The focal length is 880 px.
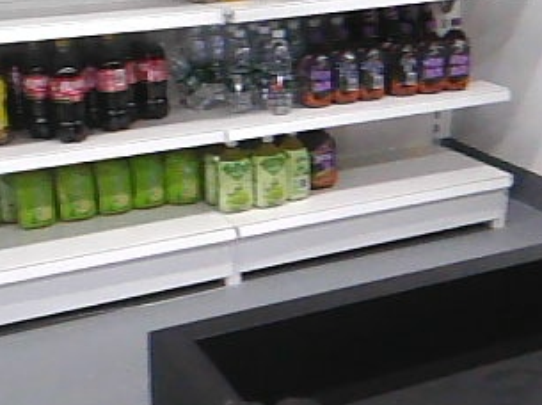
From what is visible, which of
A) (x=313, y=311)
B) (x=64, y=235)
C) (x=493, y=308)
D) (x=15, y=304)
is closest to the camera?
(x=313, y=311)

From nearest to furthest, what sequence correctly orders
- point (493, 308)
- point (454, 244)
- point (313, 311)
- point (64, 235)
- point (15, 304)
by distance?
point (313, 311) → point (493, 308) → point (15, 304) → point (64, 235) → point (454, 244)

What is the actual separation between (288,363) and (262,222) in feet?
5.829

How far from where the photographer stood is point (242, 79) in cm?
241.8

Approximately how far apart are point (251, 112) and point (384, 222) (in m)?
0.499

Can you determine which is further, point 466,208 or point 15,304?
point 466,208

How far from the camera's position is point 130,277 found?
224.2 cm

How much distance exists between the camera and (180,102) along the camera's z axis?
249.3cm

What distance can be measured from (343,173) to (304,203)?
0.281 metres

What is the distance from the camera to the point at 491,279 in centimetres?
65.6

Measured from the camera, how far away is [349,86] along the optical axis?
2.449 metres

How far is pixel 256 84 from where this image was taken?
2.413 m

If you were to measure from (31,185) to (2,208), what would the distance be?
5.15 inches

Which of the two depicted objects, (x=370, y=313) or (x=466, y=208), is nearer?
(x=370, y=313)

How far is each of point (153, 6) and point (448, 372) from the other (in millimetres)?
1855

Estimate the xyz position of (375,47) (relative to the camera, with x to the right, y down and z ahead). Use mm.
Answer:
(289, -430, 2470)

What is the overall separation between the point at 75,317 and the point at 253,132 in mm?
660

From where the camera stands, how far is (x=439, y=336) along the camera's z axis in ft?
2.086

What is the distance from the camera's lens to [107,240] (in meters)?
2.262

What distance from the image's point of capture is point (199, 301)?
7.510ft

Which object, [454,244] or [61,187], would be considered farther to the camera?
[454,244]

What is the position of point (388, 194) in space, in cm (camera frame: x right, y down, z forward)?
(33.6, -2.2, 254.2)

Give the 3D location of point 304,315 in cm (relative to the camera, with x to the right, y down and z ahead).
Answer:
(2.2, 7.6, 58.8)
